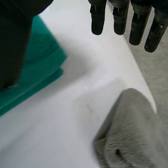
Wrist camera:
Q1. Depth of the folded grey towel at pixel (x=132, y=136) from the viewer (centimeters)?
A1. 19.6 cm.

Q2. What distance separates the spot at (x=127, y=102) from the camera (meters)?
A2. 0.259 m.

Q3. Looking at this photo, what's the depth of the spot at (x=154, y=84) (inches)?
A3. 21.1 in.

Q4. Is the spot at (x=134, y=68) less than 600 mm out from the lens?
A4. Yes.

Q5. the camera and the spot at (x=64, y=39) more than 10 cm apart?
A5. Yes.

